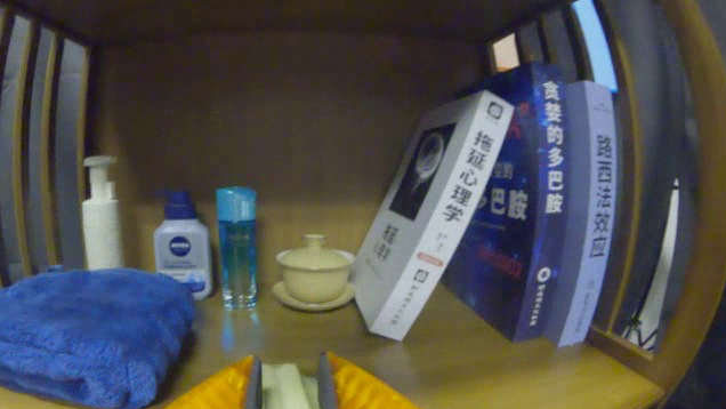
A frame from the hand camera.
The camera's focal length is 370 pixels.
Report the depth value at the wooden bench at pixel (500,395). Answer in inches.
The wooden bench at pixel (500,395) sits about 8.5 inches away.
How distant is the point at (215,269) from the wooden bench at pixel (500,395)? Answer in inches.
It's about 13.4 inches.
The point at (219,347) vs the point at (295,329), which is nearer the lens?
Closer: the point at (219,347)
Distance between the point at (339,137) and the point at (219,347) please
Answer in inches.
About 11.8 inches, straight-line.
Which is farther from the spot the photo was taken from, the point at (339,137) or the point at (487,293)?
That's the point at (339,137).
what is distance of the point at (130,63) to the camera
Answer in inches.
Roughly 15.0 inches.
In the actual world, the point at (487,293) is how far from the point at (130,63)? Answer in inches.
approx 20.5 inches
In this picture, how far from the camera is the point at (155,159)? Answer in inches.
15.9 inches, roughly.
